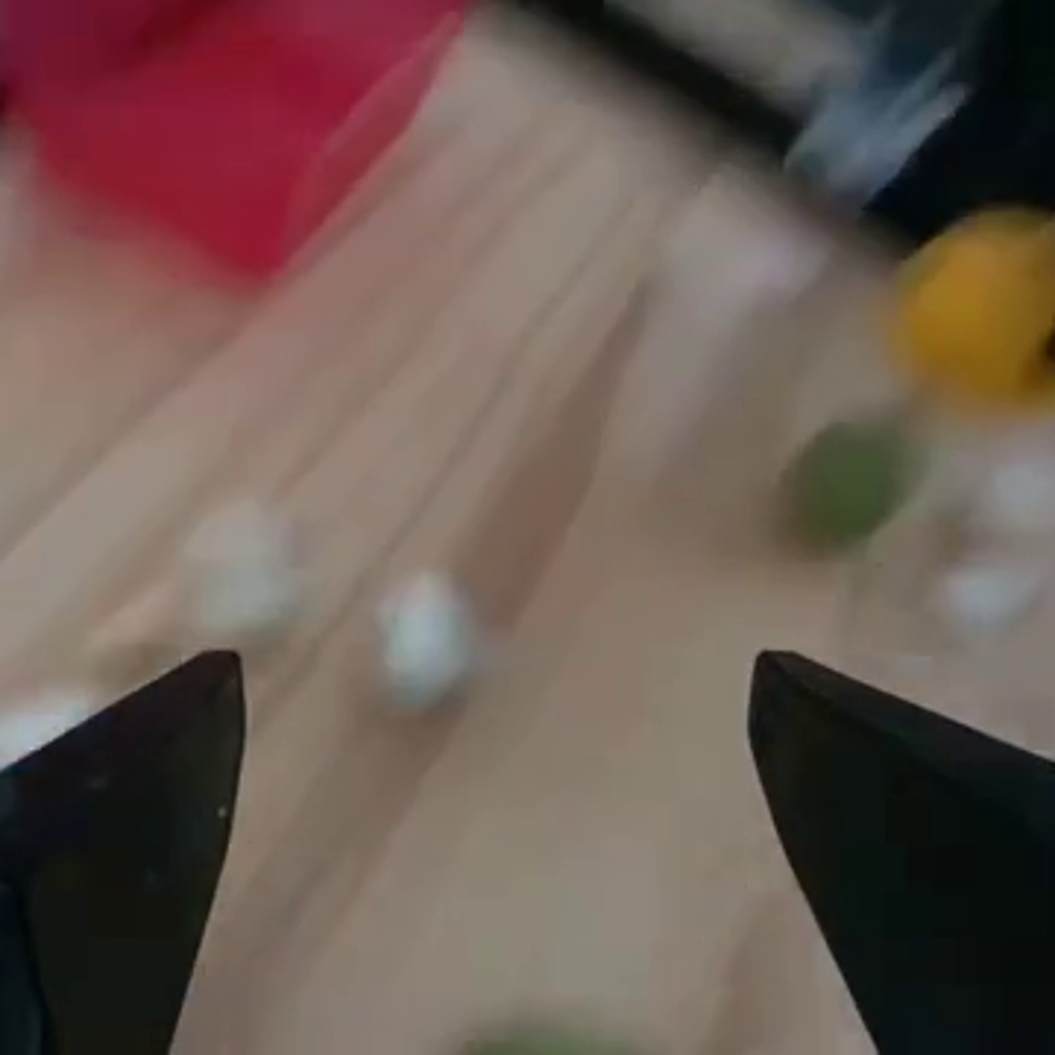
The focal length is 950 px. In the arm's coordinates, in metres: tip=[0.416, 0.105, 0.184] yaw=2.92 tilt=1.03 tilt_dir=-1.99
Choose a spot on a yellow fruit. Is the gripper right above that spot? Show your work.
Yellow fruit: at (991, 282)
Going straight down, the gripper lands at: (252, 1003)
Gap right in the image ≈ 0.164 m
Gap up in the image ≈ 0.166 m
Image right, in the arm's axes = (cos(yaw), sin(yaw)) = (cos(2.92), sin(2.92)) = (-0.976, 0.220)
Image up, in the arm's axes = (-sin(yaw), cos(yaw)) = (-0.220, -0.976)
Move = gap right × image right + gap up × image up = 0.164 × (-0.976, 0.220) + 0.166 × (-0.220, -0.976) = (-0.197, -0.126) m
Goal = tip + move = (0.416, 0.105) + (-0.197, -0.126) = (0.219, -0.021) m
Length of the move = √((-0.197)² + (-0.126)²) = 0.234 m
Lined up (within 0.02 m)? 0.234 ≥ 0.02, so no
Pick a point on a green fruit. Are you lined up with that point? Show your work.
Green fruit: at (848, 482)
Going straight down, the gripper lands at: (252, 1003)
Gap right in the image ≈ 0.201 m
Gap up in the image ≈ 0.187 m
Image right, in the arm's axes = (cos(yaw), sin(yaw)) = (cos(2.92), sin(2.92)) = (-0.976, 0.220)
Image up, in the arm's axes = (-sin(yaw), cos(yaw)) = (-0.220, -0.976)
Move = gap right × image right + gap up × image up = 0.201 × (-0.976, 0.220) + 0.187 × (-0.220, -0.976) = (-0.237, -0.138) m
Goal = tip + move = (0.416, 0.105) + (-0.237, -0.138) = (0.179, -0.033) m
Length of the move = √((-0.237)² + (-0.138)²) = 0.274 m
Lined up (within 0.02 m)? 0.274 ≥ 0.02, so no
